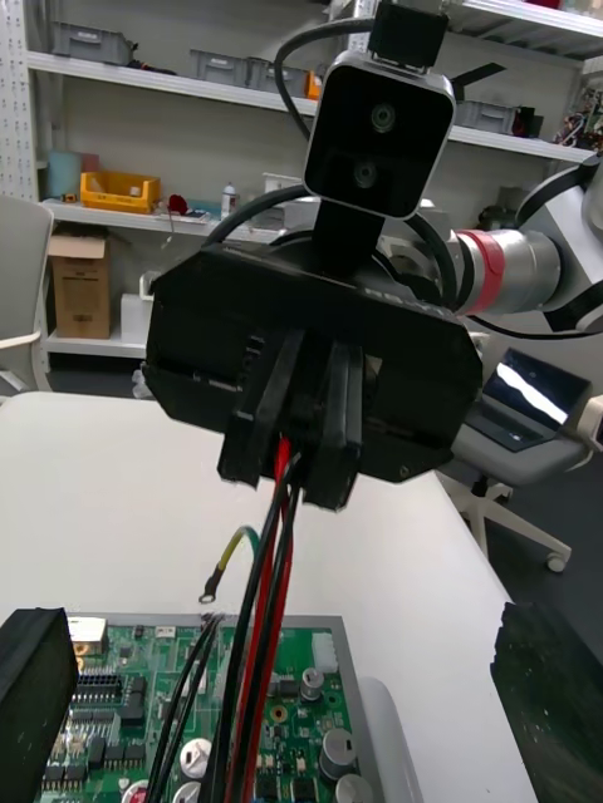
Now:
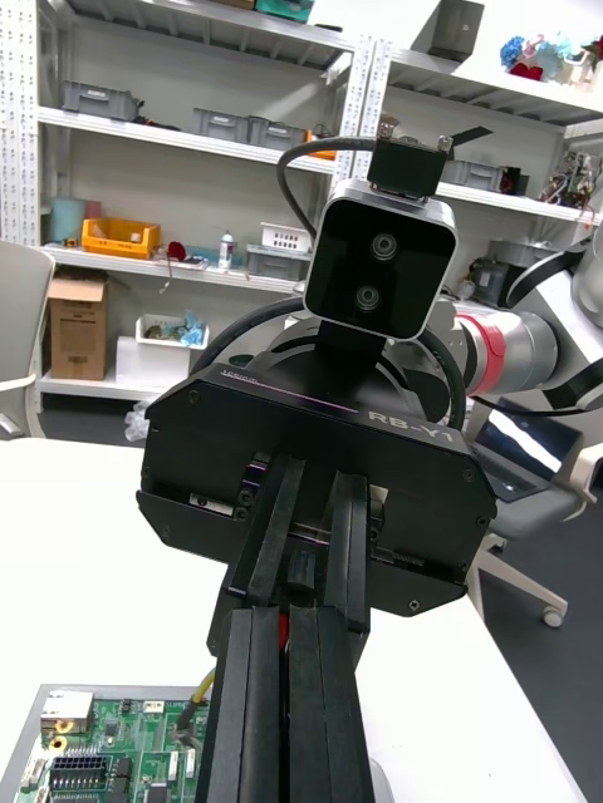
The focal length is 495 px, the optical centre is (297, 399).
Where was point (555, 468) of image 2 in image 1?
[562, 420]
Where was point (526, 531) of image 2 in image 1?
[532, 480]
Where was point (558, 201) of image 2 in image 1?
[573, 143]
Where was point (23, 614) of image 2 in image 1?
[39, 556]
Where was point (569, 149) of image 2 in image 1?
[587, 86]
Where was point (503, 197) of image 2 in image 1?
[515, 140]
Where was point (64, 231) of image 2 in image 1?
[62, 186]
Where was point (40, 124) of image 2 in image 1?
[31, 71]
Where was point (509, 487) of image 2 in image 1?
[515, 437]
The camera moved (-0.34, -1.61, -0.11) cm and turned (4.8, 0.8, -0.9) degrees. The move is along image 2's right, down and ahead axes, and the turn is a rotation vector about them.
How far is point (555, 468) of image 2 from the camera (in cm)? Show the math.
In image 1: (562, 420)
Lens distortion: small
Without the rotation = (562, 420) rotated by (-4.8, -0.8, 0.9) degrees = (554, 466)
Parallax in y = 466 − 468 = -2 px, too small to triangulate
Depth by eye ≈ 154.7 cm
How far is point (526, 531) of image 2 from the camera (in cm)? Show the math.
In image 1: (532, 480)
Lens distortion: small
Without the rotation = (532, 480) rotated by (-4.8, -0.8, 0.9) degrees = (526, 526)
Parallax in y = 526 − 531 = -5 px, too small to triangulate
Depth by eye ≈ 136.9 cm
